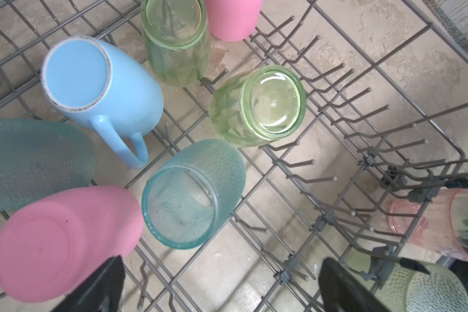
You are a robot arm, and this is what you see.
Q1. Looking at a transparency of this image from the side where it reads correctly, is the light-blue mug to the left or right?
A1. left

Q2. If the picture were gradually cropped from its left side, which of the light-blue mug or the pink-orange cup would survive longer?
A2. the pink-orange cup

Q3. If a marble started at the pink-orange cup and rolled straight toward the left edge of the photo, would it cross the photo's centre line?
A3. yes

